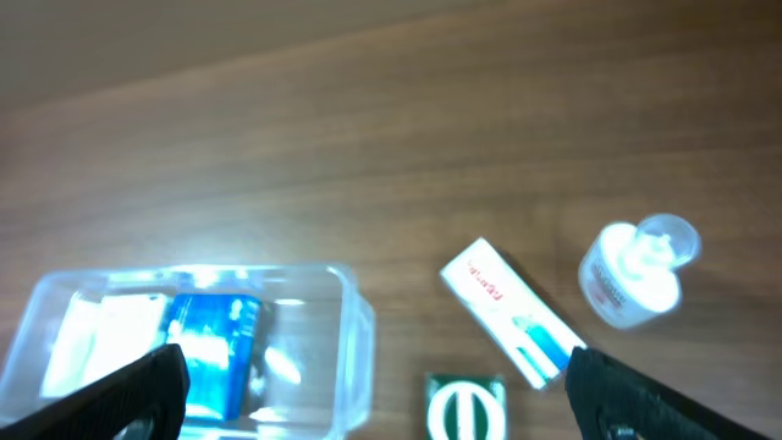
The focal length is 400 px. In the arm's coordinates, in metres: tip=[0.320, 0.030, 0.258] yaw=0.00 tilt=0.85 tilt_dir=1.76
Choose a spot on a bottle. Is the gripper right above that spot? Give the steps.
Bottle: at (628, 280)
Spot straight below the gripper: (452, 382)
Error right in the picture ~ 0.118 m
Error up in the picture ~ 0.058 m
Picture right, in the arm's axes = (cos(yaw), sin(yaw)) = (cos(0.00), sin(0.00)) = (1.000, 0.000)
Picture up, in the arm's axes = (-sin(yaw), cos(yaw)) = (0.000, 1.000)
Move = error right * picture right + error up * picture up = 0.118 * (1.000, 0.000) + 0.058 * (0.000, 1.000) = (0.118, 0.058) m
Target = tip + move = (0.320, 0.030) + (0.118, 0.058) = (0.438, 0.088) m
Length of the move = sqrt(0.118**2 + 0.058**2) = 0.131 m
Lined up (within 0.02 m)? 0.131 >= 0.02, so no
